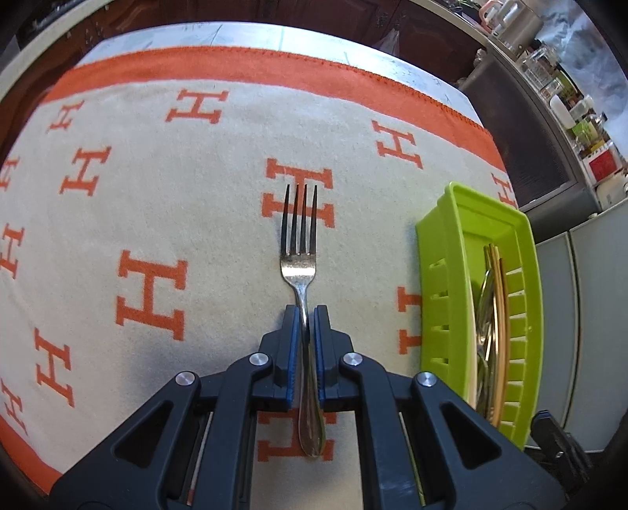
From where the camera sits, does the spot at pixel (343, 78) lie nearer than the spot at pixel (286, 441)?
no

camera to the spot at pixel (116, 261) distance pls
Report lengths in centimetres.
11.2 cm from the camera.

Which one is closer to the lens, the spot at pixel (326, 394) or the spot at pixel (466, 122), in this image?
The spot at pixel (326, 394), I think.

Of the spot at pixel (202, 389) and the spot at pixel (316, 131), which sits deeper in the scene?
The spot at pixel (316, 131) is the farther one.

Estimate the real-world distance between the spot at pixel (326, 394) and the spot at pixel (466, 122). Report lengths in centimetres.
Around 35.8 cm.

